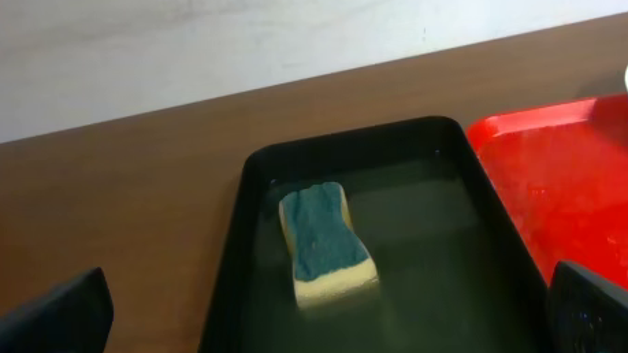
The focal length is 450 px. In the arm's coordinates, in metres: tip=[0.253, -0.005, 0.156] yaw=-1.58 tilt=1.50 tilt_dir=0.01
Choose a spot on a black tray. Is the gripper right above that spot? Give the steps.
Black tray: pixel (454, 319)
Where the gripper would land: below the picture
Error right in the picture ≈ 0.043 m
Error up in the picture ≈ 0.106 m
Picture right, in the arm's axes = (cos(yaw), sin(yaw)) = (cos(-1.58), sin(-1.58)) = (-0.009, -1.000)
Picture up, in the arm's axes = (-sin(yaw), cos(yaw)) = (1.000, -0.009)
Move = error right × picture right + error up × picture up = 0.043 × (-0.009, -1.000) + 0.106 × (1.000, -0.009) = (0.106, -0.044) m
Target = tip + move = (0.253, -0.005) + (0.106, -0.044) = (0.359, -0.049) m
Length of the move = √(0.106² + (-0.044)²) = 0.115 m
Lined up (within 0.02 m)? 0.115 ≥ 0.02, so no
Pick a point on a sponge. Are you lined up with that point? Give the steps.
Sponge: pixel (333, 262)
Where the gripper would land: below the picture
Error right in the picture ≈ -0.026 m
Error up in the picture ≈ 0.140 m
Picture right, in the arm's axes = (cos(yaw), sin(yaw)) = (cos(-1.58), sin(-1.58)) = (-0.009, -1.000)
Picture up, in the arm's axes = (-sin(yaw), cos(yaw)) = (1.000, -0.009)
Move = error right × picture right + error up × picture up = -0.026 × (-0.009, -1.000) + 0.140 × (1.000, -0.009) = (0.140, 0.025) m
Target = tip + move = (0.253, -0.005) + (0.140, 0.025) = (0.393, 0.020) m
Length of the move = √(0.140² + 0.025²) = 0.142 m
Lined up (within 0.02 m)? 0.142 ≥ 0.02, so no
